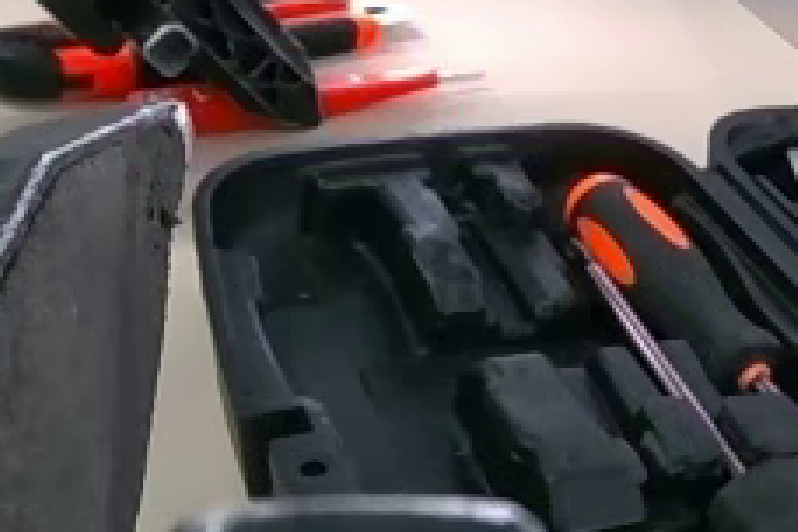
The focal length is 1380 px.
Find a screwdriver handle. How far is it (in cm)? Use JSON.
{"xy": [624, 229], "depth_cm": 36.1}
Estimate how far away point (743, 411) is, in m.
0.301
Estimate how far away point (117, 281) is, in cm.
8.4
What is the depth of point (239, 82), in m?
0.412
